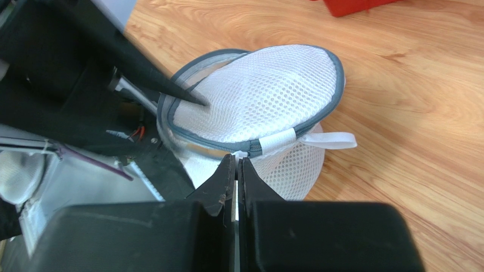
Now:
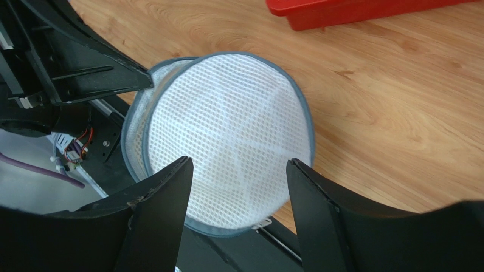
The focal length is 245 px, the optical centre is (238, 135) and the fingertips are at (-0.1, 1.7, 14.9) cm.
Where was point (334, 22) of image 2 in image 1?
[380, 2]
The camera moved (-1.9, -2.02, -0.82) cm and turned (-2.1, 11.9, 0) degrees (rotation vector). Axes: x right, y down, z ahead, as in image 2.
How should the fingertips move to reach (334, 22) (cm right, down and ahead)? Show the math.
In image 1: (380, 2)
Lens distortion: small
Corrected for the turn = (380, 2) rotated by (2.1, -11.9, 0) degrees = (321, 3)
Shift in y = 3 - 22 = -19 px
Pixels from centre = 3 - 135 = -132 px
Depth = (focal length * move down - pixels from centre * move ahead) / shift = (245 * (-2.02) - (-132) * (-0.82)) / (-19) = (-494.9 - 108.24) / (-19) = -603.14 / (-19) = 31.7 cm
Right of the camera ~ 12.6 cm
Down from the camera ~ -14.8 cm
Offset = (right, down, depth) - fingertips = (12.6, -14.8, 31.7) - (-0.1, 1.7, 14.9) = (12.7, -16.5, 16.8) cm
Is that point where the fingertips would close? no
